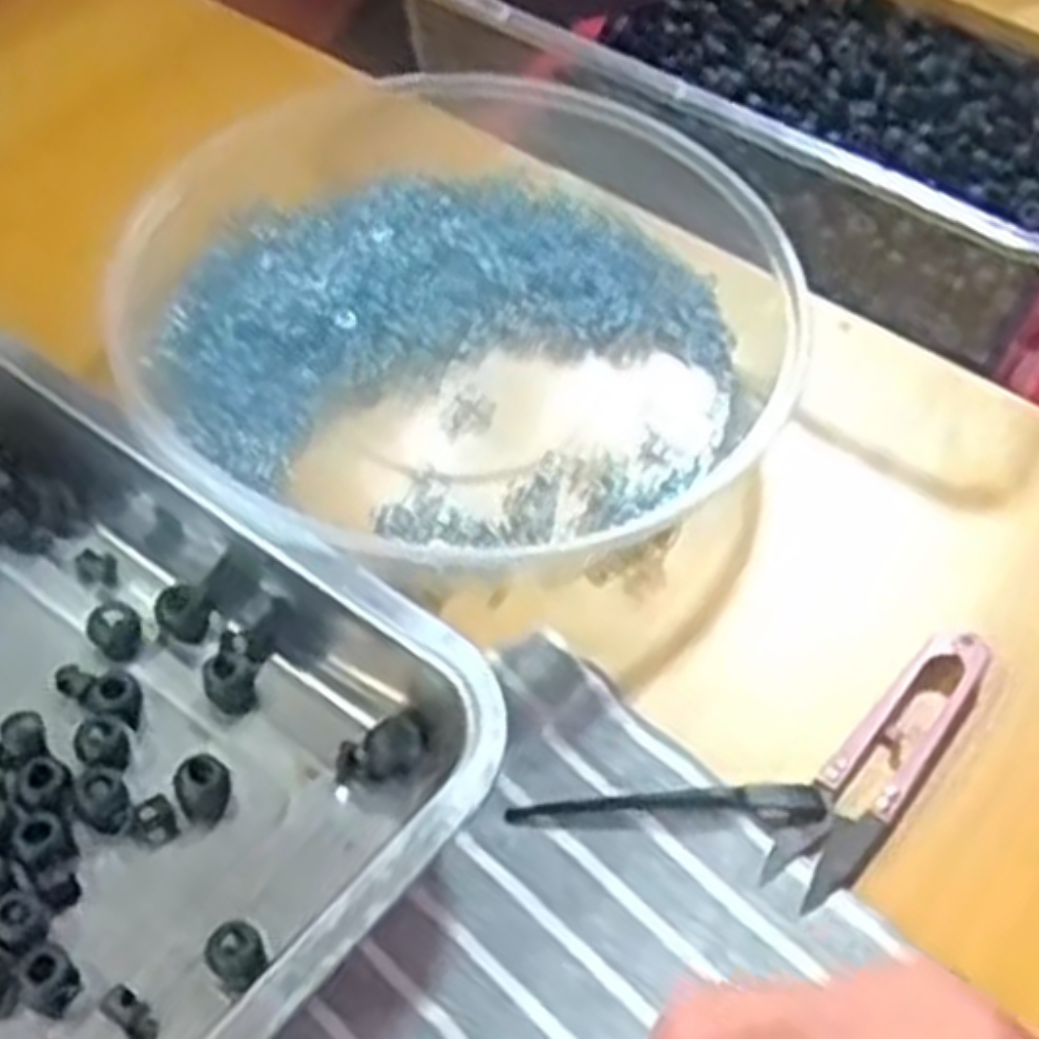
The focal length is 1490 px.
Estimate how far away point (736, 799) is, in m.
0.413
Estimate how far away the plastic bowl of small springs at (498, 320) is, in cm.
52.1
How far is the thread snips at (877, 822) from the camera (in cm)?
42.6
